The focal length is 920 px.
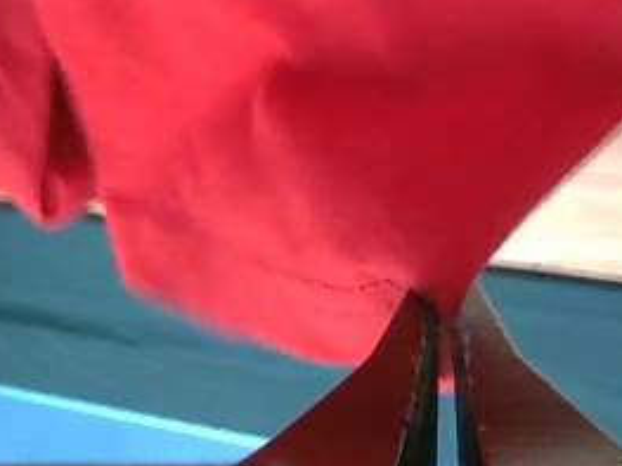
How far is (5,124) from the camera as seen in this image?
0.229 m

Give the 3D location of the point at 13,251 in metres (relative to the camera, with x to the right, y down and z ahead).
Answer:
(-0.091, 0.005, 0.304)

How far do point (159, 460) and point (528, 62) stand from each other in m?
0.295

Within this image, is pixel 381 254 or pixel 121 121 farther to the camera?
pixel 121 121

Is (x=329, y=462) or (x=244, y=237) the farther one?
(x=244, y=237)

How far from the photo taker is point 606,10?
144mm

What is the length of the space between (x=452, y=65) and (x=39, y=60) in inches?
3.88

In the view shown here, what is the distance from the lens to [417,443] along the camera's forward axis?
0.288ft

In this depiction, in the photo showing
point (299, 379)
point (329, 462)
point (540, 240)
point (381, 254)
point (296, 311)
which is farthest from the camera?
point (299, 379)

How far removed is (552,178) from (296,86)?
53mm

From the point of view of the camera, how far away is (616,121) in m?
0.159

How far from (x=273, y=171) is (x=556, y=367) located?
102mm

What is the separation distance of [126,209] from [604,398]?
0.448 ft

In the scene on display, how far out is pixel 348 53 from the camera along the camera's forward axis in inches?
6.73

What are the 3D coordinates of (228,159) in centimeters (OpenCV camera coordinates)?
(-1.7, -1.6, 20.6)

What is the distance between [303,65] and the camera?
0.178 m

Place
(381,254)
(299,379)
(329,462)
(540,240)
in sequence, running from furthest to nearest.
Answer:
(299,379) → (540,240) → (381,254) → (329,462)

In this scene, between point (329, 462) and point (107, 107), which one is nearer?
point (329, 462)

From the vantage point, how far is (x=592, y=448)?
0.081 m

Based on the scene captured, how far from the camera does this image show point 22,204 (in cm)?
24.7

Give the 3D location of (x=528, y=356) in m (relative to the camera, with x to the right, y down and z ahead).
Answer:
(0.059, 0.033, 0.245)

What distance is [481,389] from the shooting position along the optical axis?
0.098 meters

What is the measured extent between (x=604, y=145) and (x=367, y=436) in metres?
0.110
